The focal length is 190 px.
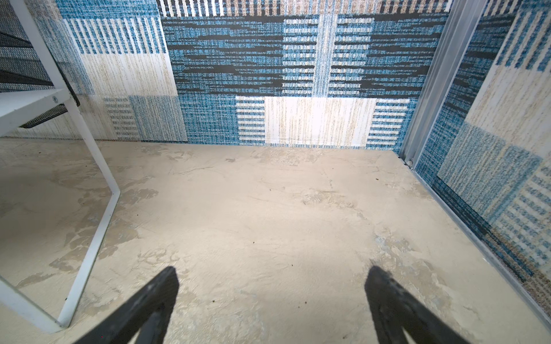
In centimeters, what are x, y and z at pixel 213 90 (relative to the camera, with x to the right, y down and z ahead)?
(-13.8, -17.4, 45.7)

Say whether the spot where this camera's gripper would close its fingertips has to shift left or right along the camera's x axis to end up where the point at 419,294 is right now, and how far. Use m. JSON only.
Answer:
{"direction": "right", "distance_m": 0.156}

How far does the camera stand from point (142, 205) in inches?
12.25

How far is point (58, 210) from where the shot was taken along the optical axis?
0.304 m

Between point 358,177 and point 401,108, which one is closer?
point 358,177

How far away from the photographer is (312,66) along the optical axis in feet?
1.362

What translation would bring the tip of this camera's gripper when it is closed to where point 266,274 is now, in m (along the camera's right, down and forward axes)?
(-0.006, 0.062, 0.128)

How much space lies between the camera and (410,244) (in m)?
0.253

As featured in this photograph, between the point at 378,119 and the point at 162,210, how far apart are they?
1.564ft

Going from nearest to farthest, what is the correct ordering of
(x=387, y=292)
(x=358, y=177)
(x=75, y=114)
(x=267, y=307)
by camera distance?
(x=387, y=292), (x=267, y=307), (x=75, y=114), (x=358, y=177)

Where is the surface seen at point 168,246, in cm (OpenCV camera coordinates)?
(-13.5, 9.3, 25.1)

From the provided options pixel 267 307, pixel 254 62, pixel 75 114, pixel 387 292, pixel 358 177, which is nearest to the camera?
pixel 387 292

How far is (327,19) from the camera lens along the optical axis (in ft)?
1.225

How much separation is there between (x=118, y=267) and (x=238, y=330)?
0.160 m

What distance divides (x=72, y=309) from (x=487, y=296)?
0.422 m

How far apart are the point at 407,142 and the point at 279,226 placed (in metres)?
0.386

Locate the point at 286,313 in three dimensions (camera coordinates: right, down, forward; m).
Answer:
(0.014, 0.132, 0.191)

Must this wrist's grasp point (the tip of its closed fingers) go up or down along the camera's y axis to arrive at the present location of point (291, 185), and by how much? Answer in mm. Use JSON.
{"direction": "up", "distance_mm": 23}

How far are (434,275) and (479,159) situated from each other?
223mm

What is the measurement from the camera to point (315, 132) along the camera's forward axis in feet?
1.588

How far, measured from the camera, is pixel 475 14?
1.058ft

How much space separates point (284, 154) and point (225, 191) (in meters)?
0.164

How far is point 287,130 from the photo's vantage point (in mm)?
488

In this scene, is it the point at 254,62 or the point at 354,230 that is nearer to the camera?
the point at 354,230

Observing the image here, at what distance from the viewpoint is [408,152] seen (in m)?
0.460

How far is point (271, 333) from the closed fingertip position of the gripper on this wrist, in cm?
12.3

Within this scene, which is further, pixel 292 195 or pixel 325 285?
pixel 292 195
